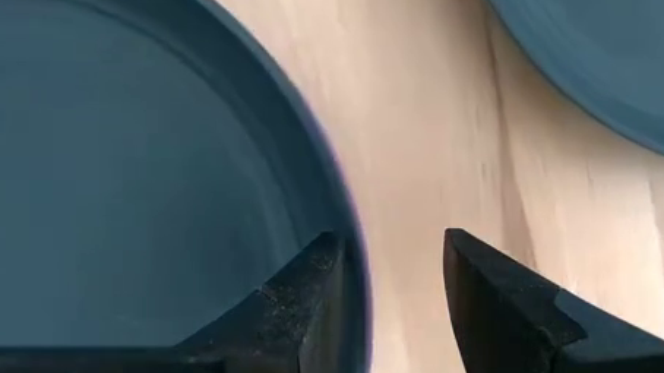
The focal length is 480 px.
**Question:** Length of the straight line joining point (467, 253) and point (502, 59)? In millimetres, please. Reply in plain English.
**Answer:** My estimate is 83 millimeters.

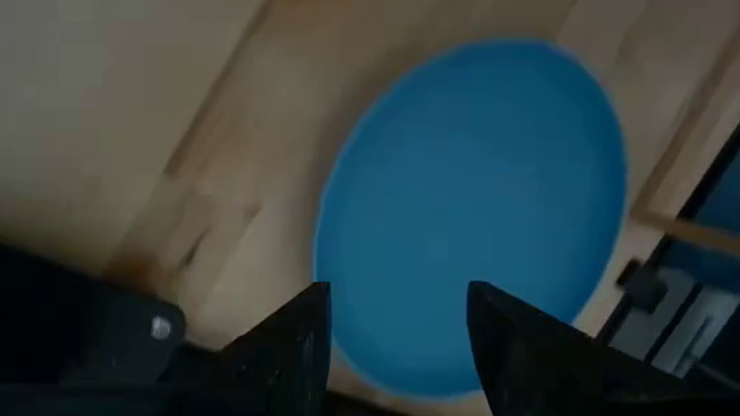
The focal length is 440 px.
**Question:** Length of the straight line joining point (175, 90) and point (34, 389)? In millimetres, please. Reply in plain English.
**Answer:** My estimate is 165 millimeters.

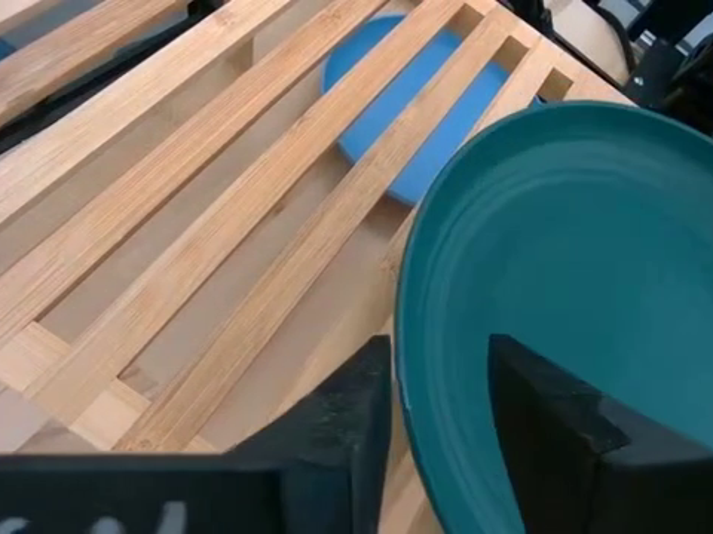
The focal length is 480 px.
**Question:** Length of the straight line joining point (187, 374) and point (173, 496)? In millimetres, please. Reply in plain English.
**Answer:** My estimate is 114 millimeters.

